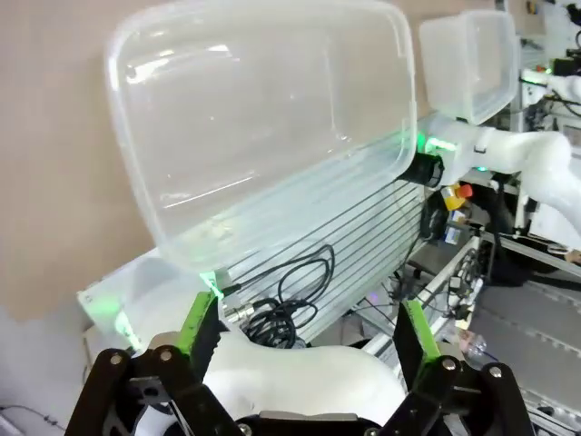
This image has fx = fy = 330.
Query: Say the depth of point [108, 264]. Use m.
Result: Around 0.309 meters.
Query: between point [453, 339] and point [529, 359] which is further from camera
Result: Farther: point [529, 359]
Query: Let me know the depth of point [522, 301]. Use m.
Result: Looks like 2.513 meters.
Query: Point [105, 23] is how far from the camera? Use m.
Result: 0.232 meters or so.
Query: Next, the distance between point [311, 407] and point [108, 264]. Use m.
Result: Best guess: 0.247 meters.
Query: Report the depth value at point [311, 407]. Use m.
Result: 0.259 meters or so.
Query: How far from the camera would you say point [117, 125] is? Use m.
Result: Somewhere near 0.267 meters.
